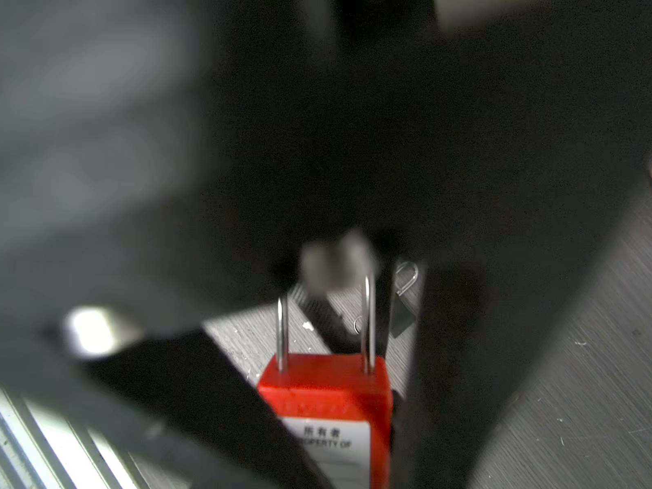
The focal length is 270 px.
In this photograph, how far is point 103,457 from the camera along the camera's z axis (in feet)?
0.790

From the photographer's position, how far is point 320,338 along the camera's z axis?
0.263 metres

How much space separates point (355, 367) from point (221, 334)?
0.211m

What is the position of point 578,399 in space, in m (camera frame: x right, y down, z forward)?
(0.246, 0.142, 0.266)

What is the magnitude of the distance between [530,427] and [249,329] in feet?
0.932

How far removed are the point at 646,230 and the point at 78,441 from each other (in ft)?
1.942

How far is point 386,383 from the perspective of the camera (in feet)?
0.263

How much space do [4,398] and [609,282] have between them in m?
0.593

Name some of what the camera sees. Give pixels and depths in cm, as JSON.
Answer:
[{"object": "red padlock", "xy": [323, 385], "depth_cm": 7.8}]

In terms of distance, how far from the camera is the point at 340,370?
0.085 meters

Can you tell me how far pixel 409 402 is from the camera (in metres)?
0.052

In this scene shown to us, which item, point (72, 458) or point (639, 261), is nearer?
point (72, 458)

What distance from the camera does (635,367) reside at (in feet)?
0.896

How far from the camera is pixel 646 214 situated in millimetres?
294

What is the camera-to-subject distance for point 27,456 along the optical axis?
23.7 centimetres

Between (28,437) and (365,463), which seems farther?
(28,437)

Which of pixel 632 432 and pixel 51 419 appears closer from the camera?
pixel 51 419

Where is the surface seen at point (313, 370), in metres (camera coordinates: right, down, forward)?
(-0.004, 0.037, 0.085)
